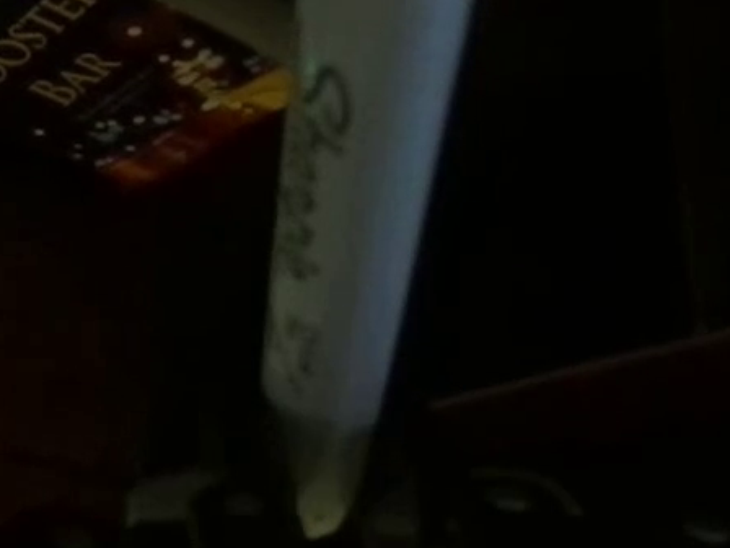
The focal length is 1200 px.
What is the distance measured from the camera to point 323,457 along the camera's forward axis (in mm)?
147

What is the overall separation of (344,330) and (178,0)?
0.835ft

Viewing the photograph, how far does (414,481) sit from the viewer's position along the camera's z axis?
0.14m

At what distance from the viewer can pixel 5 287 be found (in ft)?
1.46

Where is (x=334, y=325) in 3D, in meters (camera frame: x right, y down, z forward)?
(-0.003, 0.006, 0.132)

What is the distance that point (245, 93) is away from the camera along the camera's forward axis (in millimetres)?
405

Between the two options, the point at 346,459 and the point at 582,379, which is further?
the point at 582,379

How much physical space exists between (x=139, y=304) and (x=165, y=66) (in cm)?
12.4

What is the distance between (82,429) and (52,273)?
6.3 centimetres

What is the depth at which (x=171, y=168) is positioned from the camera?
44.9 centimetres

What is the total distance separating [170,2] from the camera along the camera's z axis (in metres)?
0.36

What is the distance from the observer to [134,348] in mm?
473

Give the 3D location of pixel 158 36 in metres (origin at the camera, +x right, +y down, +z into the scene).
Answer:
(-0.064, -0.075, 0.374)

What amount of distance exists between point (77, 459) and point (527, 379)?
0.19m

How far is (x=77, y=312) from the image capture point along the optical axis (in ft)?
1.51

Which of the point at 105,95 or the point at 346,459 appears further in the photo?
the point at 105,95

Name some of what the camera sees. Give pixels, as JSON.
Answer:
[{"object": "marker", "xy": [364, 180]}]
